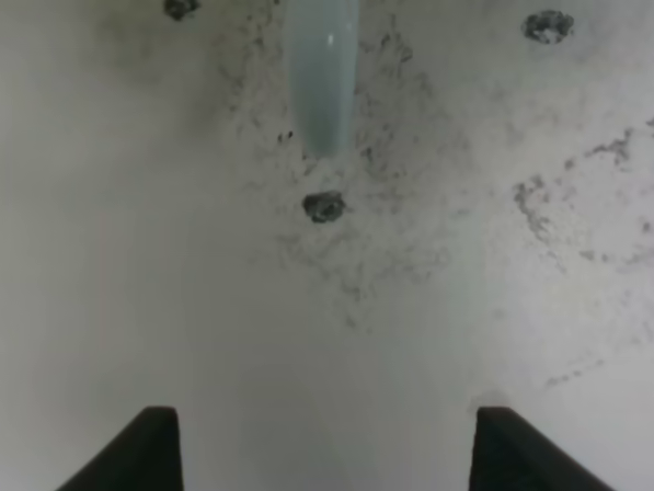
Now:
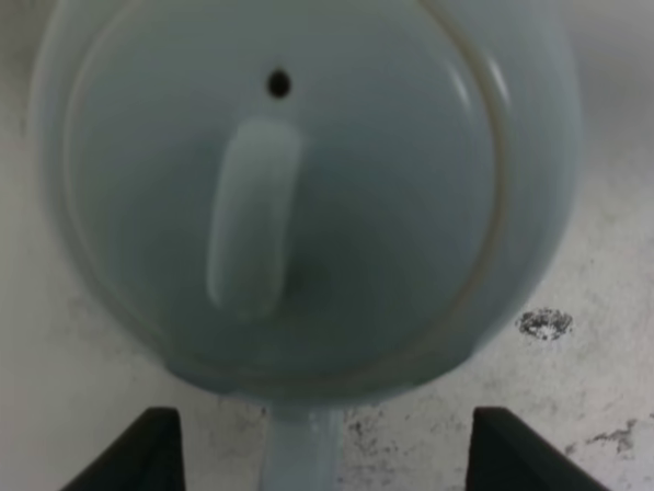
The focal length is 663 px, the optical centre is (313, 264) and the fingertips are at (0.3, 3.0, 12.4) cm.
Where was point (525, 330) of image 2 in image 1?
[529, 34]
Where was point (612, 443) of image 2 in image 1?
[611, 154]
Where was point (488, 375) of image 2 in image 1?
[494, 86]
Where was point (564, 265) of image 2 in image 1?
out of view
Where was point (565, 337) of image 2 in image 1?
[567, 39]
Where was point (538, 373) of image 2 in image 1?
[541, 80]
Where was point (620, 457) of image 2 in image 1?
[618, 169]
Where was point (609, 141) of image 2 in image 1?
out of view
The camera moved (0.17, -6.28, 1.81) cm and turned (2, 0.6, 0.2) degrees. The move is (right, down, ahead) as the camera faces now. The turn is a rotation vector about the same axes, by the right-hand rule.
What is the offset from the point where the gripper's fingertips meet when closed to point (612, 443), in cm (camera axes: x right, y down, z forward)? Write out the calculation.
In image 1: (611, 154)
Lens distortion: small
Corrected for the turn = (611, 154) rotated by (-2, -0.6, -0.2) degrees = (601, 177)
Shift in y = 177 - 443 = -266 px
Pixels from centre = 177 - 264 = -87 px
Depth = (focal length * move down - pixels from centre * move ahead) / shift = (663 * (-6.28) - (-87) * 1.81) / (-266) = (-4163.64 - (-157.47)) / (-266) = -4006.17 / (-266) = 15.1 cm
Right of the camera = (x - centre x) * depth / focal length = (612 - 313) * 15.1 / 663 = 6.8 cm
Down from the camera = (y - centre y) * depth / focal length = (443 - 264) * 15.1 / 663 = 4.1 cm
Offset = (right, down, depth) - fingertips = (6.8, 4.1, 15.1) - (0.3, 3.0, 12.4) = (6.5, 1.1, 2.7) cm
If I closed now, would that point be between the fingertips? no
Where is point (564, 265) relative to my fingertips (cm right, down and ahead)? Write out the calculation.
In image 1: out of view, so can't triangulate
Estimated depth: about 14.9 cm
Right of the camera = (x - centre x) * depth / focal length = (564 - 313) * 14.9 / 663 = 5.6 cm
Down from the camera = (y - centre y) * depth / focal length = (265 - 264) * 14.9 / 663 = 0.0 cm
Offset = (right, down, depth) - fingertips = (5.6, 0.0, 14.9) - (0.3, 3.0, 12.4) = (5.3, -3.0, 2.5) cm
If I closed now, would that point be between the fingertips? no
